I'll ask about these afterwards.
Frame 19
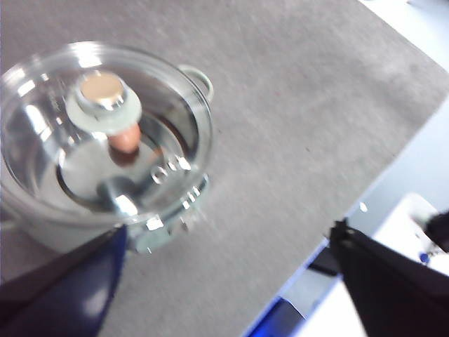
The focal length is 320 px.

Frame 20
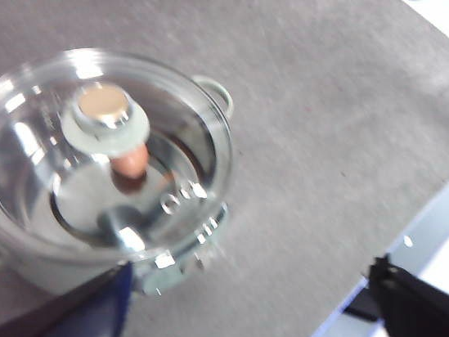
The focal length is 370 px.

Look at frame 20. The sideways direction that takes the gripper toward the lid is left.
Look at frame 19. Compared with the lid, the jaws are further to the right in the image.
